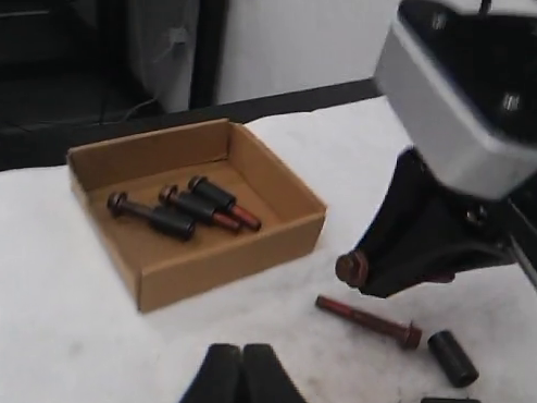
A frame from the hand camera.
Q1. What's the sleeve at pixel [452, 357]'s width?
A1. 2 centimetres

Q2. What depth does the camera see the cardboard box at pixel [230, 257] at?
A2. 38 centimetres

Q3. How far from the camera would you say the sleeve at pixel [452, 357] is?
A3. 35 centimetres

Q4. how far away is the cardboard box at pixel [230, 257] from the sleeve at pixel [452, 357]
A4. 16 centimetres

